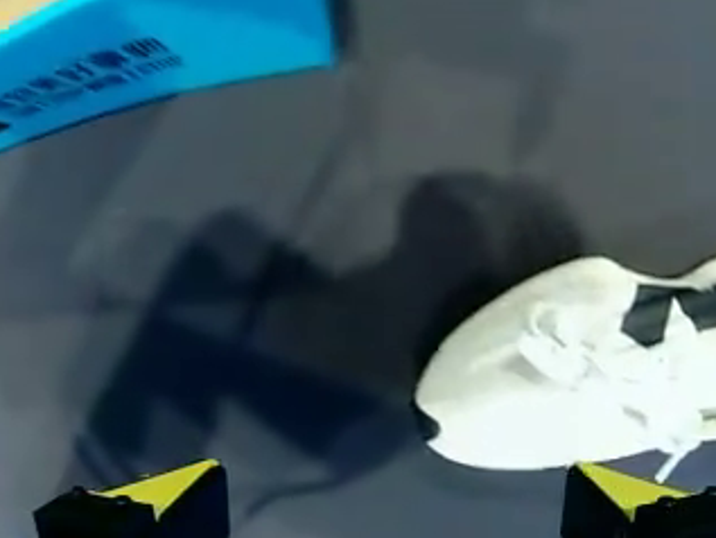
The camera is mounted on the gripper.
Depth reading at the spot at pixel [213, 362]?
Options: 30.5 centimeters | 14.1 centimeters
30.5 centimeters
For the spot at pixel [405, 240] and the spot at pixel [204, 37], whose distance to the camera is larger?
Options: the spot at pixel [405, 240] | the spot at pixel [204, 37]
the spot at pixel [405, 240]
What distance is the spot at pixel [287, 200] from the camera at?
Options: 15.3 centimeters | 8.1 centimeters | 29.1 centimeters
29.1 centimeters
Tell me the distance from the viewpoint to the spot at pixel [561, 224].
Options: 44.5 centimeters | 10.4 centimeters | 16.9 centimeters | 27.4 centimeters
27.4 centimeters
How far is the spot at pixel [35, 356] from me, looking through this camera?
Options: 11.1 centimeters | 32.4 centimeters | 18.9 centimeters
32.4 centimeters
